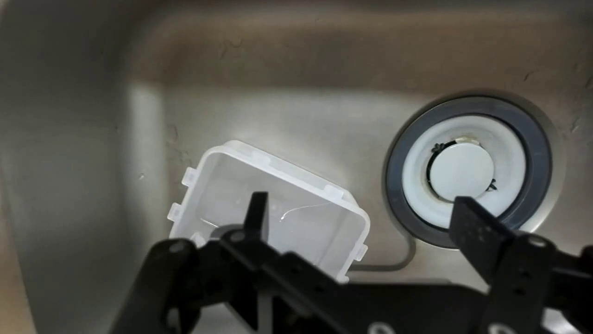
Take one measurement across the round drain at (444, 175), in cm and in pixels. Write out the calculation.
True size ≈ 18.7 cm
Edges: (386, 194), (547, 144)
Apparent size = sqrt((547 - 386)^2 + (194 - 144)^2) = 169 px
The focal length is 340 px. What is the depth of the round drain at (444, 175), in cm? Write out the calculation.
Distance = focal length * true size / apparent size = 340 * 18.7 / 169 = 37.6 cm
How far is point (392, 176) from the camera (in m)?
0.40
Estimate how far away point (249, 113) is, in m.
0.37
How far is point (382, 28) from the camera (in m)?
0.34
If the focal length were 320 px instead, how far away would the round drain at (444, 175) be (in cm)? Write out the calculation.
Distance = focal length * true size / apparent size = 320 * 18.7 / 169 = 35.4 cm
